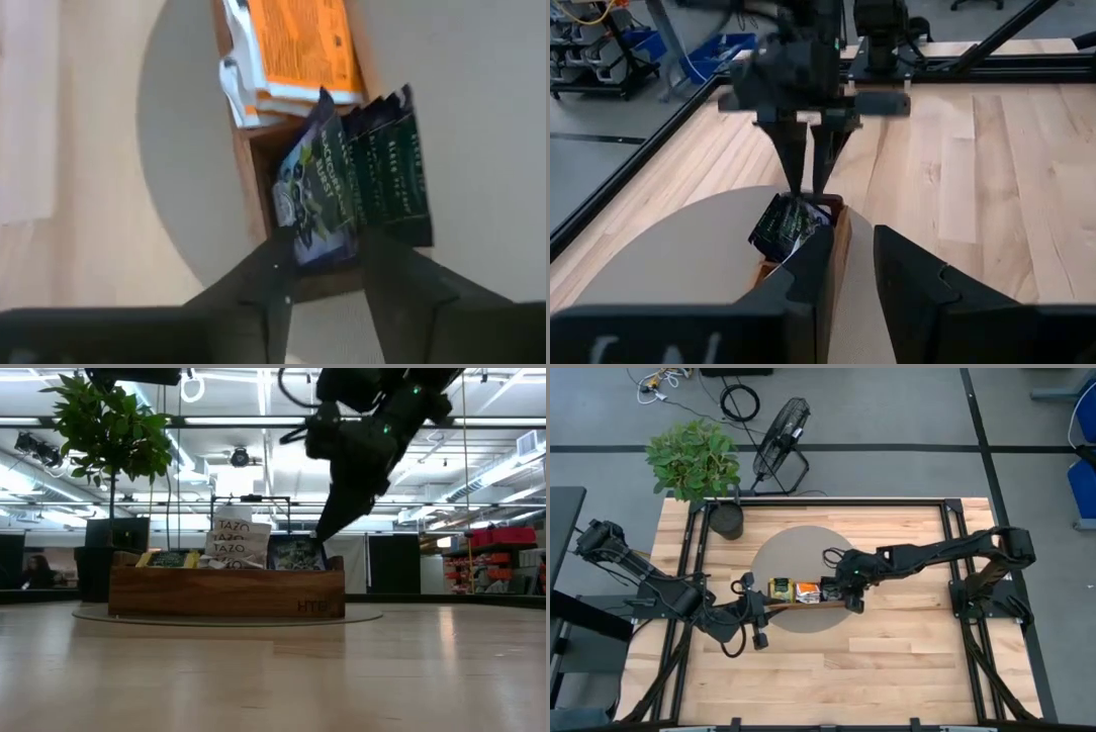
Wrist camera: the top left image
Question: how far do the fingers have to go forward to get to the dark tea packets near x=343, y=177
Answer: The gripper's remaining advance to be level with the dark tea packets near x=343, y=177 is 2.1 cm.

